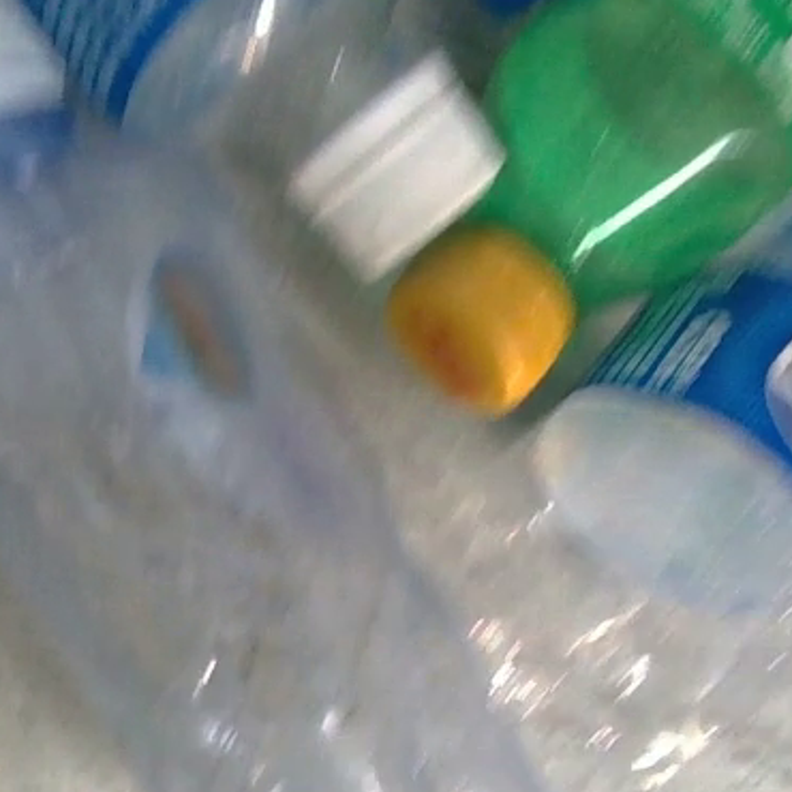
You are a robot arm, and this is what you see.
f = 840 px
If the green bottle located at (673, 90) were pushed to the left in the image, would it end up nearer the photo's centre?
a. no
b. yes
b.
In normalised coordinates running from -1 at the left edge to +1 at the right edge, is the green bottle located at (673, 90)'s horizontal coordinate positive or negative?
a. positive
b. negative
a.
